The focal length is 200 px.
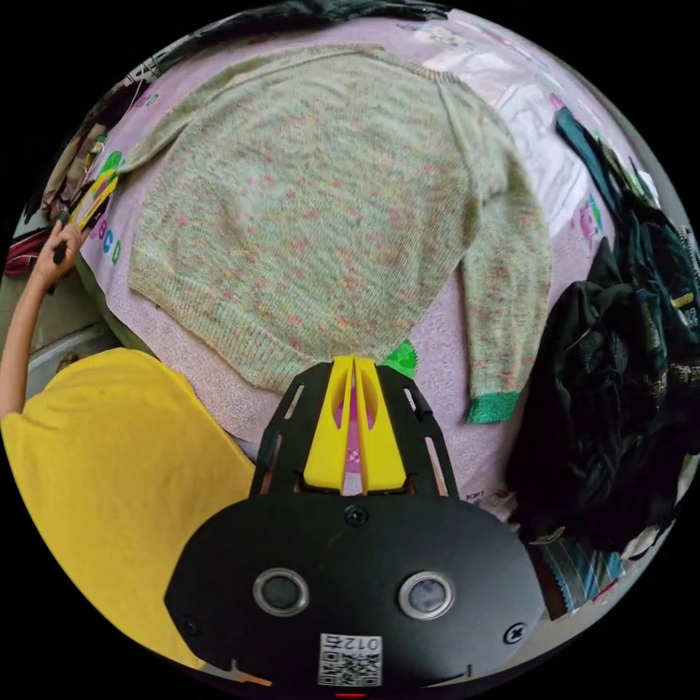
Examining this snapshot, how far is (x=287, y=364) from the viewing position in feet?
0.617

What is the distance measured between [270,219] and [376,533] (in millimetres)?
219

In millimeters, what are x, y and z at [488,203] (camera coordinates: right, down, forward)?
(157, -175, 163)

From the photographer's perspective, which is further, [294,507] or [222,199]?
[222,199]

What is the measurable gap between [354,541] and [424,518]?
19 millimetres

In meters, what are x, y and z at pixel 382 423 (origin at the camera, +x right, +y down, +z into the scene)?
(0.012, 0.026, 0.078)

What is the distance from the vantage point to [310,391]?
9.1 centimetres

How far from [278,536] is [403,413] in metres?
0.063

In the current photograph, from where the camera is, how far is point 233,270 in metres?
0.167

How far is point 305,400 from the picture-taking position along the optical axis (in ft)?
0.282

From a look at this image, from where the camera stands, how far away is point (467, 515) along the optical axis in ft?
0.136

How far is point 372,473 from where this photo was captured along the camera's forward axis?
0.061 m

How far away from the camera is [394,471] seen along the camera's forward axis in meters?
0.061

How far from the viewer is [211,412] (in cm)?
20.0

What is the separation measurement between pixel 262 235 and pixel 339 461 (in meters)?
0.190

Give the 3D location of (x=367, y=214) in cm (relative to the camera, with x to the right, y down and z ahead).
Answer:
(1.5, -12.9, 16.0)

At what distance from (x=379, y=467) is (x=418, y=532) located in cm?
2.6

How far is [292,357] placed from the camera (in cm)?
18.9

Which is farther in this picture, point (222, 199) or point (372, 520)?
point (222, 199)

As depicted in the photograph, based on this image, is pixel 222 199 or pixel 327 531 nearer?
pixel 327 531

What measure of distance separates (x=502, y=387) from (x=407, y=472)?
9.19 inches
